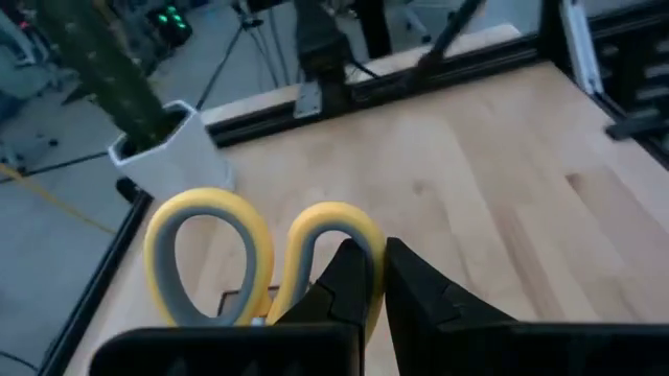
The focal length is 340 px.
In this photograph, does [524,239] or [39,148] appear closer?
[524,239]

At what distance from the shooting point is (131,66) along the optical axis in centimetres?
42.3

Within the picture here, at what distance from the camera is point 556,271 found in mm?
325

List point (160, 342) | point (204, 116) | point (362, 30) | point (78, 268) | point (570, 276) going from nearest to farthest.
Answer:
point (160, 342) < point (570, 276) < point (204, 116) < point (362, 30) < point (78, 268)

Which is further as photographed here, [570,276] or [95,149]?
[95,149]

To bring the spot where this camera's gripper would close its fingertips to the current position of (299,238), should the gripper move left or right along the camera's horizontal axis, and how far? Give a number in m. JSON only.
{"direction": "left", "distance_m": 0.022}

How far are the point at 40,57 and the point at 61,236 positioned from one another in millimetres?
3642

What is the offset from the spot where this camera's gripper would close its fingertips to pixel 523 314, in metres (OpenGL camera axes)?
(0.160, -0.094, -0.198)

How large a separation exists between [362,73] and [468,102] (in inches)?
8.97

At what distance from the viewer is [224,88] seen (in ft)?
10.14

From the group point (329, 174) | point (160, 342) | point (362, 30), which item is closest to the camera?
point (160, 342)

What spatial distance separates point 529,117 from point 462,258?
0.835 feet

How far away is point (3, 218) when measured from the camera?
262.6cm

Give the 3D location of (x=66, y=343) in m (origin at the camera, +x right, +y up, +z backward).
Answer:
(-0.347, -0.194, -0.429)

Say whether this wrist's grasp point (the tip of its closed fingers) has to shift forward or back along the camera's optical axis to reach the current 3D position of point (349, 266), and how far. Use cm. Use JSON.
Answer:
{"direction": "back", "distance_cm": 2.6}

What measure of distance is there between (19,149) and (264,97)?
4.20 metres

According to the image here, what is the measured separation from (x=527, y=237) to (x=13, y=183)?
13.480 ft

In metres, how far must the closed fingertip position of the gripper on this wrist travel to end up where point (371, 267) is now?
0.01

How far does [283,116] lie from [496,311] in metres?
0.63

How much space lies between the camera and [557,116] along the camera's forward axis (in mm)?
465

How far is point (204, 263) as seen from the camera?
1.552 ft

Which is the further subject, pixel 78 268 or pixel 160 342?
pixel 78 268

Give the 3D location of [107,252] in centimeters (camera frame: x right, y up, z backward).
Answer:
(-36.1, -9.5, -52.6)

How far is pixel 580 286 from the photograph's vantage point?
30.9 centimetres

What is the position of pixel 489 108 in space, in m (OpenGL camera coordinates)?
(0.235, 0.129, -0.520)

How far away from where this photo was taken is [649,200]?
0.35 metres

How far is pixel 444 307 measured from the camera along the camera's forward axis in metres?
0.06
